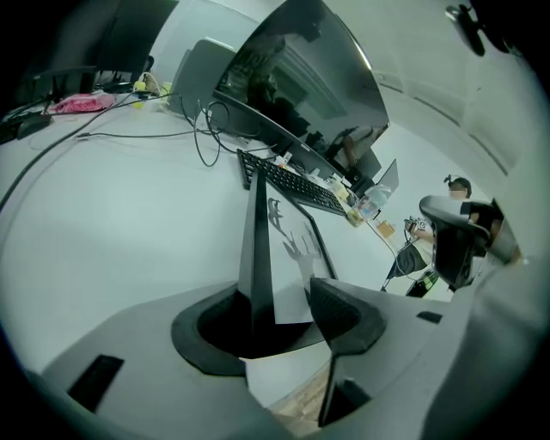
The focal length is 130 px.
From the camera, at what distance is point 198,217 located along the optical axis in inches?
5.03

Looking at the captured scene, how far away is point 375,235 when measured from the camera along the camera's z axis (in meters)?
0.641

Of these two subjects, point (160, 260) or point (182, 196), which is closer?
point (160, 260)

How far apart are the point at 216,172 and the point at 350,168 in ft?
1.919

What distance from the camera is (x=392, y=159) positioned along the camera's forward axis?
1848 mm

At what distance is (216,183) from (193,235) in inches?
3.93

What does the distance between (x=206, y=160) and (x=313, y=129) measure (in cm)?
31.8

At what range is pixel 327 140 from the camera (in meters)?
0.390

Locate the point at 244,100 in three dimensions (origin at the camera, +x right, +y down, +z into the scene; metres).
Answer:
(-0.072, -0.267, 0.228)

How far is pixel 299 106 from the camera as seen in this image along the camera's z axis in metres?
0.277

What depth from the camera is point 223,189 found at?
18.4cm

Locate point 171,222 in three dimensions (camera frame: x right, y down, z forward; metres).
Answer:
(-0.101, 0.003, 0.105)

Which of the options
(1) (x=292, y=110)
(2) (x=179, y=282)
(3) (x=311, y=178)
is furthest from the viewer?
(3) (x=311, y=178)

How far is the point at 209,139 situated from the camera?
0.933 ft

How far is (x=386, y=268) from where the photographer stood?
1.206 ft

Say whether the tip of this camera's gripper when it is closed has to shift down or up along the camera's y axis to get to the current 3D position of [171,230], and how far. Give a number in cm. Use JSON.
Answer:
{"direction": "up", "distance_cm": 4.2}

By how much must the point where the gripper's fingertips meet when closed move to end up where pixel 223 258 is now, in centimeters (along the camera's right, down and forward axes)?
(-5.8, -1.6, 0.4)

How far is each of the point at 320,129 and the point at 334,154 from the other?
0.138 metres

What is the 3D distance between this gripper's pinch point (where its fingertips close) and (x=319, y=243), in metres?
0.112

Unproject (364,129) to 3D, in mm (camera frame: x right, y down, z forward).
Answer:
(339, -345, 386)

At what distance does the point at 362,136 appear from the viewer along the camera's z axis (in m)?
0.411

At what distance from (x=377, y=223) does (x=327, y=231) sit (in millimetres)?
1226

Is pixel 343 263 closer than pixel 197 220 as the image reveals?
No

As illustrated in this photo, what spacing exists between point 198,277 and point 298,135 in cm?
41.1

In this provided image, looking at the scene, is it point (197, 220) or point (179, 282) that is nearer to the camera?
point (179, 282)

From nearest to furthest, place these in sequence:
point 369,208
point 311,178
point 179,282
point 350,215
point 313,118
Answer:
point 179,282, point 313,118, point 369,208, point 350,215, point 311,178

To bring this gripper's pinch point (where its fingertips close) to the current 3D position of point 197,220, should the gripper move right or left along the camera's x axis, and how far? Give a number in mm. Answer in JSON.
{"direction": "left", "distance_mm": 91}
